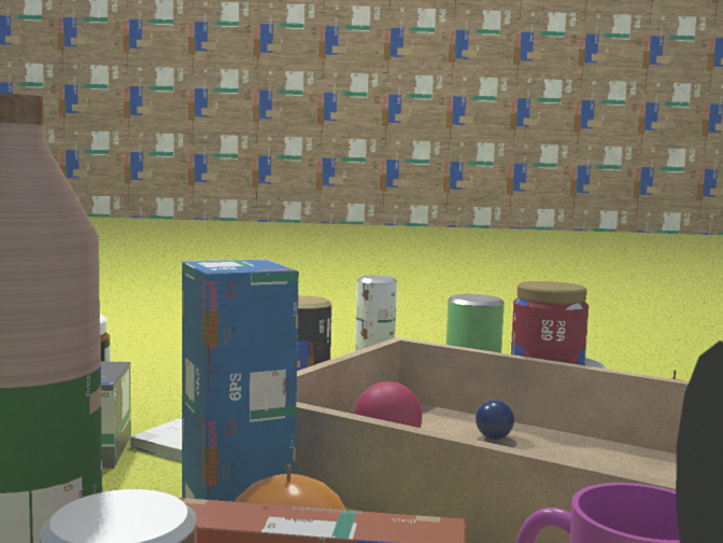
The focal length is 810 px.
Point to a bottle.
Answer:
(15, 336)

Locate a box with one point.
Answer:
(237, 375)

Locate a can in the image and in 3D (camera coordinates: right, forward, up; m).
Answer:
[374,310], at (0.017, 1.040, -0.050)

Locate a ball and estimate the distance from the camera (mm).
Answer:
[495,419], 817 mm

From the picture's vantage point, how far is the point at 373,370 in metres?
0.912

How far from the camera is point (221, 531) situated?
1.400 feet

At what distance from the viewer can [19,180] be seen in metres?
0.440

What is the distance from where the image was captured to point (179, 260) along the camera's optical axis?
2.283m

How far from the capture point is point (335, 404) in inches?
33.40

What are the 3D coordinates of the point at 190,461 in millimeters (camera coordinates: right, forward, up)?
(-131, 627, -146)

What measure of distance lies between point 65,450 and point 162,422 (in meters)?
0.420

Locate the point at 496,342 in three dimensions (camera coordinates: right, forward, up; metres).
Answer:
(0.174, 1.048, -0.091)

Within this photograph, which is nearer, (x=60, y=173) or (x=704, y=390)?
(x=704, y=390)

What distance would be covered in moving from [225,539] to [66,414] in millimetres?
115

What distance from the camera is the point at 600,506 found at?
43.7cm

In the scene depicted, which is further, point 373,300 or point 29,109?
point 373,300

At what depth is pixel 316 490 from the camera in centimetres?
51.5

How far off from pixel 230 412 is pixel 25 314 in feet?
0.634

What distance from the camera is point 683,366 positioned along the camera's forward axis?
46.70 inches

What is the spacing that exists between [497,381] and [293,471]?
1.146 ft

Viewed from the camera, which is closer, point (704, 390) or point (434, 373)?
point (704, 390)
